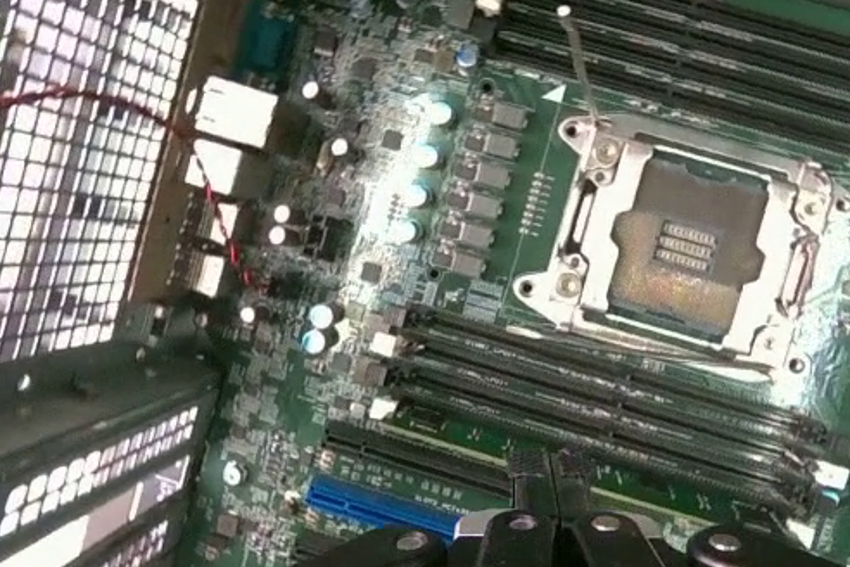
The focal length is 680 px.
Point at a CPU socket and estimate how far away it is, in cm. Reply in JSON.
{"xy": [683, 260], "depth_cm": 23.2}
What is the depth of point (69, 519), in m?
0.176
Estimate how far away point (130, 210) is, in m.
0.200
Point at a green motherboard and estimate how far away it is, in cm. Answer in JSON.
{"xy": [790, 331], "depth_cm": 22.9}
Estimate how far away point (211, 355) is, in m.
0.245
